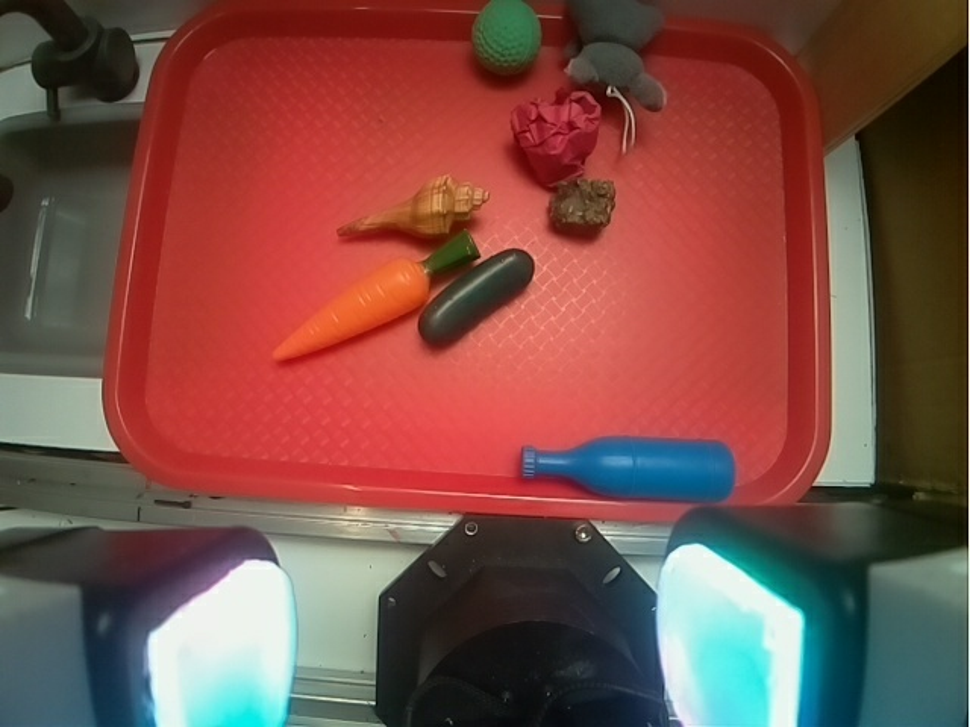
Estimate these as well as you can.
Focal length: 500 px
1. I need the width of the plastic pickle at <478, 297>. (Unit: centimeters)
The plastic pickle at <478, 297>: about 2.7 cm.
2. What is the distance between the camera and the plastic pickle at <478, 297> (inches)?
I'd estimate 10.6 in.
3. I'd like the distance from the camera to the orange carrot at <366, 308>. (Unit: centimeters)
That's 26.6 cm.
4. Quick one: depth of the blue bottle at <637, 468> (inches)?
Estimated at 10.1 in.
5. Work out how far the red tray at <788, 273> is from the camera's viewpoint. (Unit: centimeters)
It's about 28.6 cm away.
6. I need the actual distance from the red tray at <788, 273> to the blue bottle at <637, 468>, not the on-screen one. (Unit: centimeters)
It comes to 15.3 cm.
